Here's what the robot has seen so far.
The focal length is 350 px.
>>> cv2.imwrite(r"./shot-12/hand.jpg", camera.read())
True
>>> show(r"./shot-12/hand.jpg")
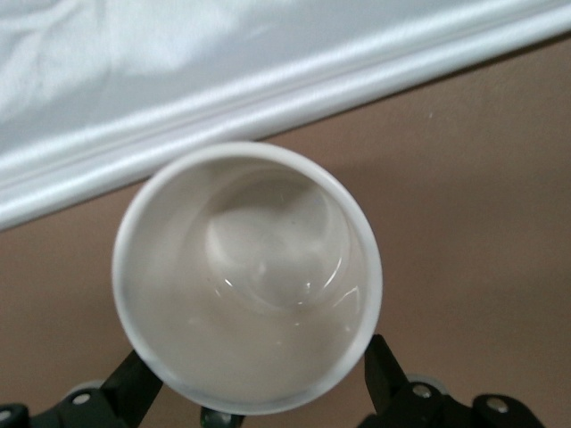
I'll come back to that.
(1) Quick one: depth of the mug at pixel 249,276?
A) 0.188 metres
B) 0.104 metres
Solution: A
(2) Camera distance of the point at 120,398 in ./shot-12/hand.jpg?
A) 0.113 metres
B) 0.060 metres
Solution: A
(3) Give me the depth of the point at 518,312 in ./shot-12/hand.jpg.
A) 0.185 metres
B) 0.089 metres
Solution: A
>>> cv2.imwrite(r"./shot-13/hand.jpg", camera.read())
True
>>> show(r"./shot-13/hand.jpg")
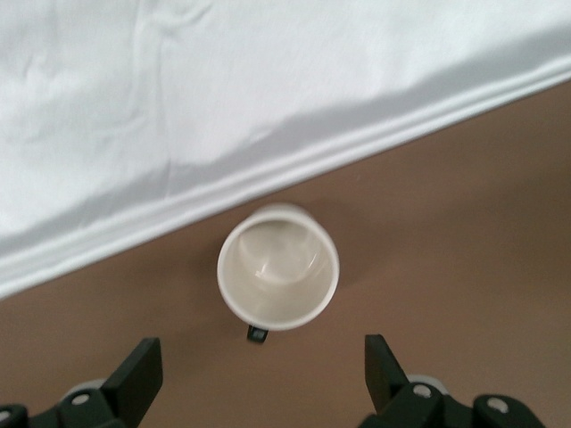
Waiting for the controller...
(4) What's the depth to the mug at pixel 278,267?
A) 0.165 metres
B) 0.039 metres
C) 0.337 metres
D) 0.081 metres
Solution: C
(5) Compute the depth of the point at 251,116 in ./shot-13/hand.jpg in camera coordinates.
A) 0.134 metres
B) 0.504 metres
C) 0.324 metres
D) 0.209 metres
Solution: C
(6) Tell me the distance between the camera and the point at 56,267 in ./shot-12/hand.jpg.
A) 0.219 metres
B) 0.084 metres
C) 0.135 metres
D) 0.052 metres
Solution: A
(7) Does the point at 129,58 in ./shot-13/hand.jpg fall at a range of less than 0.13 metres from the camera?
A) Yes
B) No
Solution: B
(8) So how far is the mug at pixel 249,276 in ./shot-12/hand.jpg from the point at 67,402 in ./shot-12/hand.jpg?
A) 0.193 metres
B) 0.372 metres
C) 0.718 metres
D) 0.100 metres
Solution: D
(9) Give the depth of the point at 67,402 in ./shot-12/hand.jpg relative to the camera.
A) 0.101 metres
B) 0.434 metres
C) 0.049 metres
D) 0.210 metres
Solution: A
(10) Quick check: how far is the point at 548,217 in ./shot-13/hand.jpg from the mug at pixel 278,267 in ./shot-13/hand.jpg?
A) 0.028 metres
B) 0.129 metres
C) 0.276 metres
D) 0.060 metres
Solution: C
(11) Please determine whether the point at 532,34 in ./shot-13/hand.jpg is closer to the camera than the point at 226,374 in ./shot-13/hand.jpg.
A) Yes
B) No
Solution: A
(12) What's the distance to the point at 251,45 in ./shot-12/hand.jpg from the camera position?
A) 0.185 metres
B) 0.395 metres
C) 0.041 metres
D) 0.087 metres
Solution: A
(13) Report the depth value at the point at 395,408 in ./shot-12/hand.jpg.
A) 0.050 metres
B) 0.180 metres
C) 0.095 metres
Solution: C
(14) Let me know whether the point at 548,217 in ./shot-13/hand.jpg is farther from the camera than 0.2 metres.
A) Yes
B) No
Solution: A
